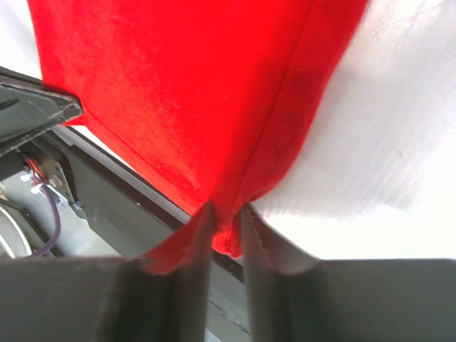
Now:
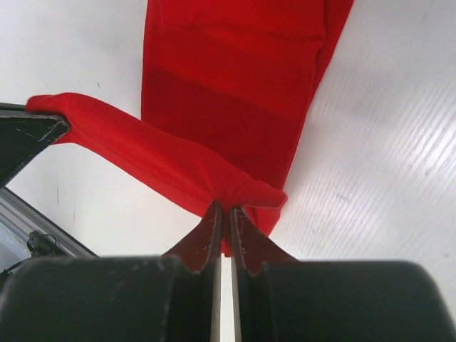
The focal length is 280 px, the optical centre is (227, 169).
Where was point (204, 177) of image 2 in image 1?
moved
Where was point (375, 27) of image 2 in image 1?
out of view
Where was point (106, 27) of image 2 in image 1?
out of view
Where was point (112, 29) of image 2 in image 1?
out of view
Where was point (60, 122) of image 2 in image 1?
moved
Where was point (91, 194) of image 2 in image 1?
out of view
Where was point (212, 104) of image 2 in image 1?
out of view
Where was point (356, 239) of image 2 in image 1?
out of view
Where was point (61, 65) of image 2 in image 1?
out of view
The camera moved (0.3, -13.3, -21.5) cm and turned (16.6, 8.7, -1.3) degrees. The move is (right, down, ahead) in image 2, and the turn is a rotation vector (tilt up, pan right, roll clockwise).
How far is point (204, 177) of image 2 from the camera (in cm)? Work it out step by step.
Same point in image 1: it moved, so can't triangulate
Depth by eye ~ 14.7 cm
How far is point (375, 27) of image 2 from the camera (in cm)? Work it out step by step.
Same point in image 1: out of view, so can't triangulate
Depth by eye ~ 19.4 cm
